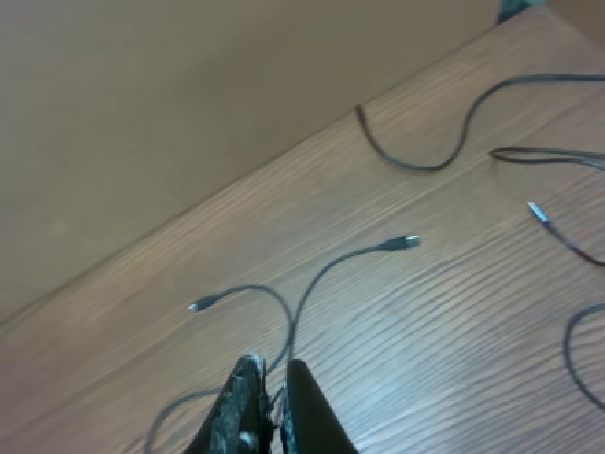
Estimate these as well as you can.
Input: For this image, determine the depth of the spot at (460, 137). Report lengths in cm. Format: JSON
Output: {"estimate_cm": 60.0}
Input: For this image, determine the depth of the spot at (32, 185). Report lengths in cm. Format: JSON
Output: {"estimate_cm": 49.2}
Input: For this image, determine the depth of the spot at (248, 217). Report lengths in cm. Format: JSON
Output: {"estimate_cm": 63.1}
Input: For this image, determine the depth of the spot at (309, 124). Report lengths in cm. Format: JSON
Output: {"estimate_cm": 63.4}
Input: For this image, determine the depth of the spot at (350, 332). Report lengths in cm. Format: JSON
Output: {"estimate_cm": 53.7}
